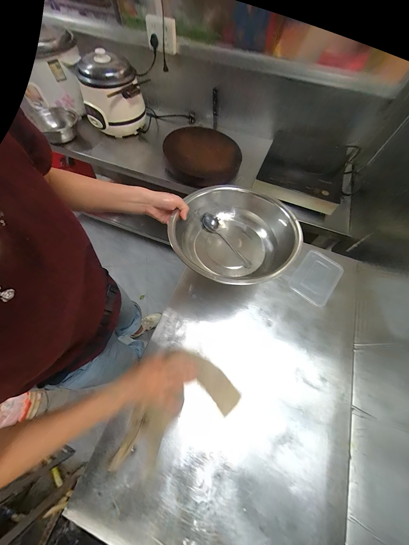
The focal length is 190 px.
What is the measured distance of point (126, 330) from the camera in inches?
35.99

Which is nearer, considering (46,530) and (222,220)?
(222,220)

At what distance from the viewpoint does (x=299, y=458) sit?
0.39 metres

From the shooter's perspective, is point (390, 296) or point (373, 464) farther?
point (390, 296)

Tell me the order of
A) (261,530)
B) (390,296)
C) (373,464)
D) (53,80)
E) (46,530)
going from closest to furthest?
1. (261,530)
2. (373,464)
3. (390,296)
4. (46,530)
5. (53,80)

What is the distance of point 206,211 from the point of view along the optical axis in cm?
48.6

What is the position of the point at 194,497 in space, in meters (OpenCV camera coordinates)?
(-0.020, 0.431, 0.362)

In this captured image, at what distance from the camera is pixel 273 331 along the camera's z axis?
50.2cm

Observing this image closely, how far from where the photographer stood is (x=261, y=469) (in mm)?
384

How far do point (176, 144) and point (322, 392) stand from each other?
3.930 ft

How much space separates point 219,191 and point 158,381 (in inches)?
17.86

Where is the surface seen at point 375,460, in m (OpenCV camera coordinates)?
(0.350, 0.385, 0.388)

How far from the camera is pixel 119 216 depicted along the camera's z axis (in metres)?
1.37

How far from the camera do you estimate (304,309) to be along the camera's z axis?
20.80 inches

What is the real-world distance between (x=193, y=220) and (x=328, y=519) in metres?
0.66

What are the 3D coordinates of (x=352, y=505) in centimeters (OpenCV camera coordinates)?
(28.0, 44.2, 35.8)

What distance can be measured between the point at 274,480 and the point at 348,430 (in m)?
0.19

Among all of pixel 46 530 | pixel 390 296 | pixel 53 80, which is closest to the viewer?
pixel 390 296

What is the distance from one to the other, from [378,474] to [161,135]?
1.48 meters

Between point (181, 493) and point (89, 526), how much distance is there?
6.65 inches

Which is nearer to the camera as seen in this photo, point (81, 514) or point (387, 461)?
point (81, 514)

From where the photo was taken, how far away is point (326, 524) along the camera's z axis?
0.35m

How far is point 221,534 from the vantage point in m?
0.34
